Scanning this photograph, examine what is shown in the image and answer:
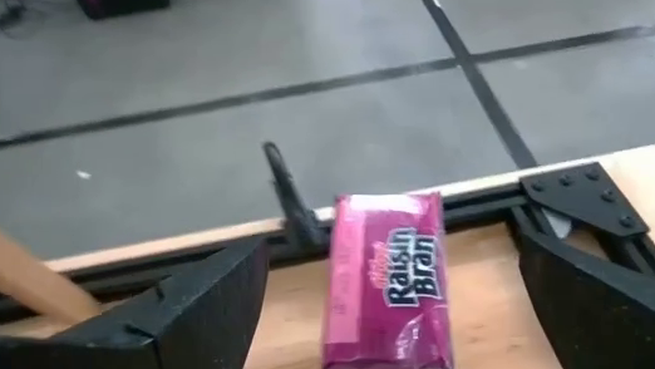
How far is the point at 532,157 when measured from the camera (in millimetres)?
1436

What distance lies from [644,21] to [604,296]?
99.48 inches

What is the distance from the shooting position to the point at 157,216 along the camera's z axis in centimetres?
146.2

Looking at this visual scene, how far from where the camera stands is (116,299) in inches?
11.31

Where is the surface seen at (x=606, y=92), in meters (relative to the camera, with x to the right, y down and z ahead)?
(1.176, -0.388, 1.611)

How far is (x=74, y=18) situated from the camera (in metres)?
2.550

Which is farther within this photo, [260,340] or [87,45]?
[87,45]

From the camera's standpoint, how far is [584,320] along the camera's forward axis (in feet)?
0.252

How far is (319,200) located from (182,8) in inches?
68.36

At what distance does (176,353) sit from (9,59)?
2.882 m

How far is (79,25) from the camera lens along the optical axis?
247.2 cm

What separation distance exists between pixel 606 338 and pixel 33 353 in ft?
0.280

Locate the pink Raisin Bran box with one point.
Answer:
[388,295]

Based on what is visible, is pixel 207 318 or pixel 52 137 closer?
pixel 207 318

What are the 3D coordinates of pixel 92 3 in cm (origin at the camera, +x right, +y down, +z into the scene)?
(-134.8, -104.5, 244.2)

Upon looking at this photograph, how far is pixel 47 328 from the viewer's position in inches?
11.12

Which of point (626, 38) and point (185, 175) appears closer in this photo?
point (185, 175)

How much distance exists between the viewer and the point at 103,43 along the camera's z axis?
230.9 centimetres
